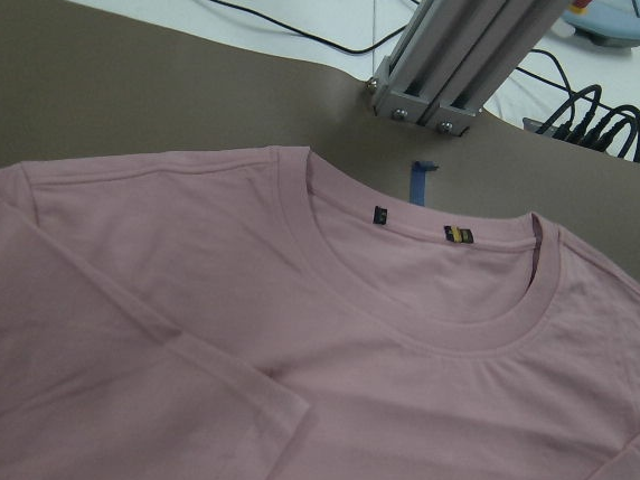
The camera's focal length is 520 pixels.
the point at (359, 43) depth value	0.541 m
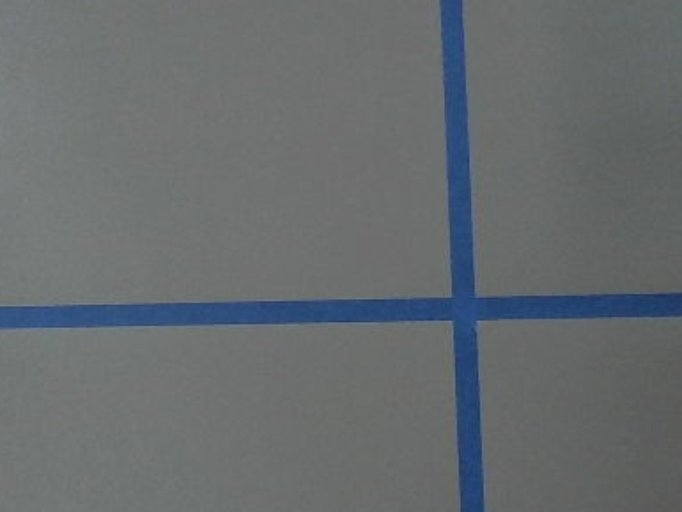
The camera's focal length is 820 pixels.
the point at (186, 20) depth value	0.380 m
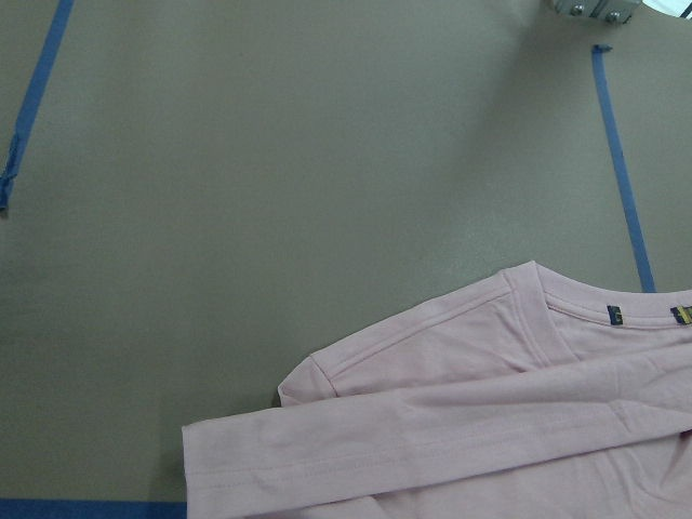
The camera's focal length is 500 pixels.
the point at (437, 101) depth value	0.362 m
